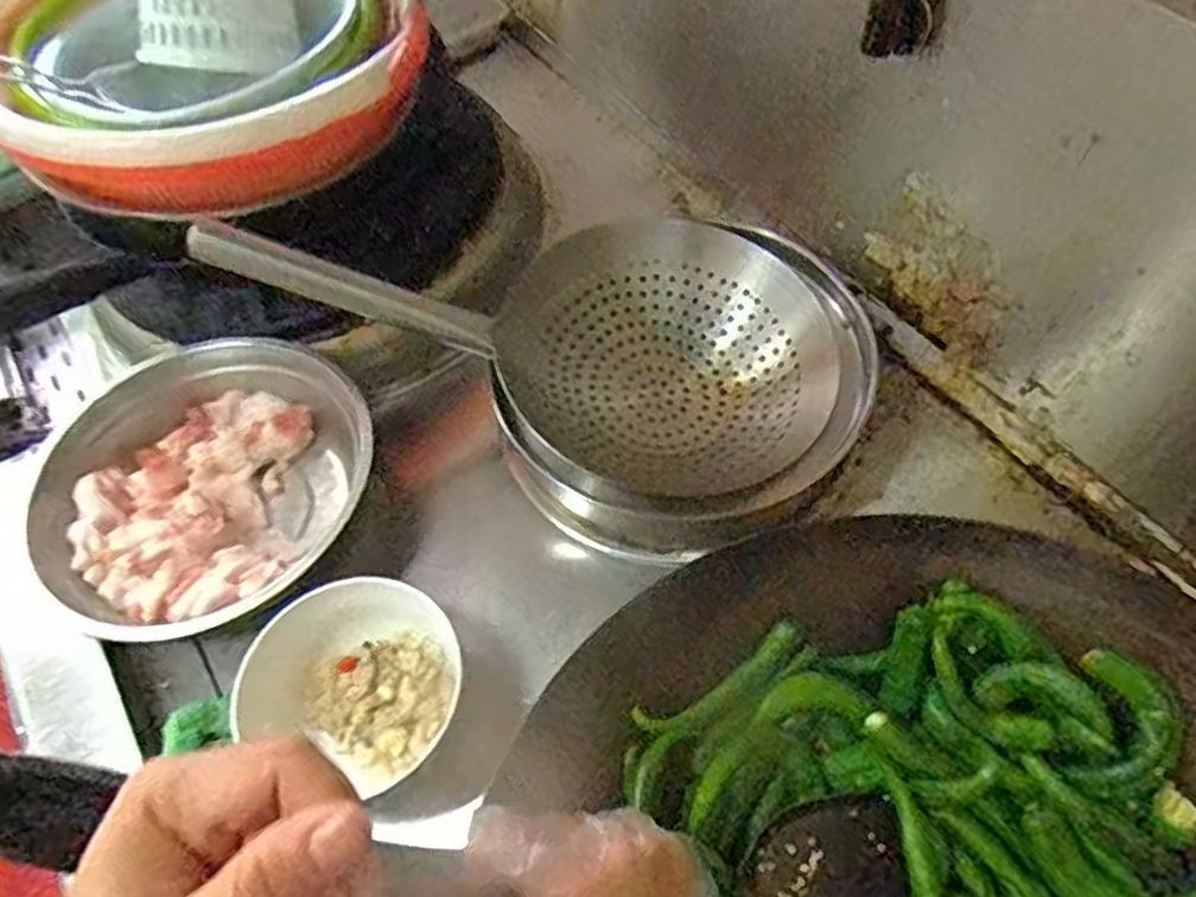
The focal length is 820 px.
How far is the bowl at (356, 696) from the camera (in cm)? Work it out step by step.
Edges: (256, 636), (449, 725)
Actual size ≈ 14.9 cm
Size in the image = √((449 − 256)² + (725 − 636)²) = 213 px
Depth = focal length × actual size / size in the image = 820 × 14.9 / 213 = 57.4 cm
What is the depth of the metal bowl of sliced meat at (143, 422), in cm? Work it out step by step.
Edges: (31, 490), (364, 490)
Actual size ≈ 27.2 cm
Size in the image = 364 − 31 = 333 px
Depth = focal length × actual size / size in the image = 820 × 27.2 / 333 = 67.0 cm
